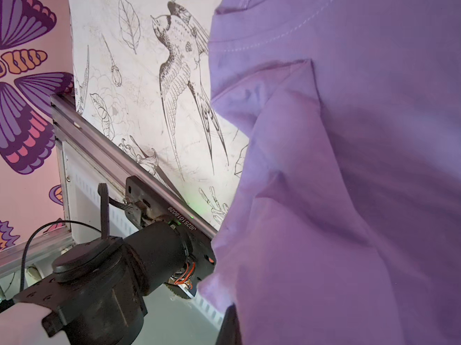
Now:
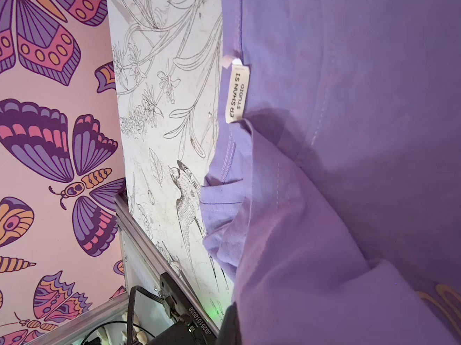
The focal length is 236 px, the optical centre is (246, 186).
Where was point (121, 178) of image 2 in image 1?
[62, 71]
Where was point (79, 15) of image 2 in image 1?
out of view
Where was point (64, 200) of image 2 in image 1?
out of view
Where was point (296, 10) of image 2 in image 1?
out of view
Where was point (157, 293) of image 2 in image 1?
[122, 200]
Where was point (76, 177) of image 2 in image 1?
out of view
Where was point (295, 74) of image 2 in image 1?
out of view
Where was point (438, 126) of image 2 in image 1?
out of view
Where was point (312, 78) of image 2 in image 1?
out of view
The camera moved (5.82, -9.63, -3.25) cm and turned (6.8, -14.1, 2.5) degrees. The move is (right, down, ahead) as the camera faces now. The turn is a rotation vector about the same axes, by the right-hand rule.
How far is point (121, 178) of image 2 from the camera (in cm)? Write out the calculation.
Match in image 1: (62, 71)
Lens distortion: small, but non-square pixels can throw off triangulation
Depth: about 49.1 cm
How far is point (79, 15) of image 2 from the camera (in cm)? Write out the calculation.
Match in image 1: out of view, so can't triangulate
Depth: about 34.2 cm
